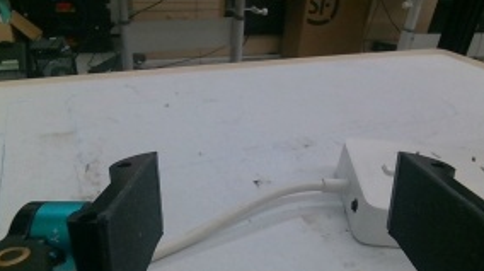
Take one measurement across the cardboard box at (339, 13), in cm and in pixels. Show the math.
Actual size ≈ 57.9 cm
Edges: (287, 13), (368, 13)
Size in the image = 368 - 287 = 81 px
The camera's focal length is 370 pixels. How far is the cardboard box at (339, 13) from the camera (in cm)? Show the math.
Distance from the camera = focal length * actual size / size in the image = 370 * 57.9 / 81 = 264.5 cm
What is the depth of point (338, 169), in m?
0.287
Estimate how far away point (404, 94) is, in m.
0.462
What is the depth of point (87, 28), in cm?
245.7
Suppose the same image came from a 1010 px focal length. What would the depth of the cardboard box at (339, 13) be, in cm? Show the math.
Distance from the camera = focal length * actual size / size in the image = 1010 * 57.9 / 81 = 722.0 cm
